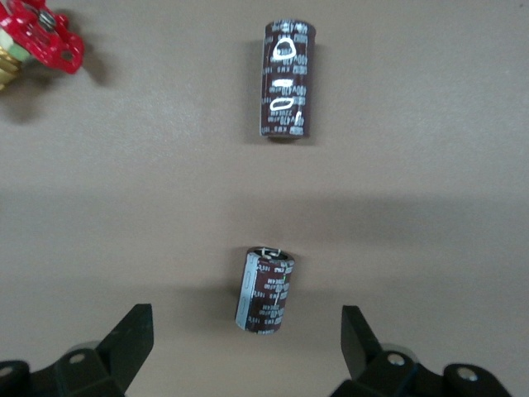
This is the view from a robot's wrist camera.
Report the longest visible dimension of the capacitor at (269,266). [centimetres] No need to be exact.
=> 5 centimetres
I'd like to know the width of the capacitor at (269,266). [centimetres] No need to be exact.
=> 3 centimetres
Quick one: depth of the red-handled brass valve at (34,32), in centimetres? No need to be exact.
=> 16 centimetres
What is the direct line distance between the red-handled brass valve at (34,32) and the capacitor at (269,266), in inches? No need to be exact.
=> 7 inches
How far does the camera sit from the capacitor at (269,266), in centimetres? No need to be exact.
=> 19 centimetres
